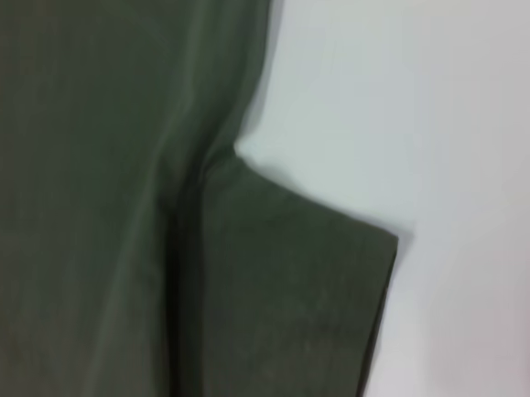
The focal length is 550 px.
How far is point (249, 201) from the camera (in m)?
0.27
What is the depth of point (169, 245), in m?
0.26
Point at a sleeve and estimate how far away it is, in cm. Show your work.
Pixel: (285, 278)
Endpoints: (183, 269), (382, 308)
Apparent size = √((382 − 183)² + (308 − 269)²) = 203 px
True size ≈ 9.3 cm
Depth = focal length × true size ÷ apparent size = 550 × 9.3 ÷ 203 = 25.2 cm
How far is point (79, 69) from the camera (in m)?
0.32
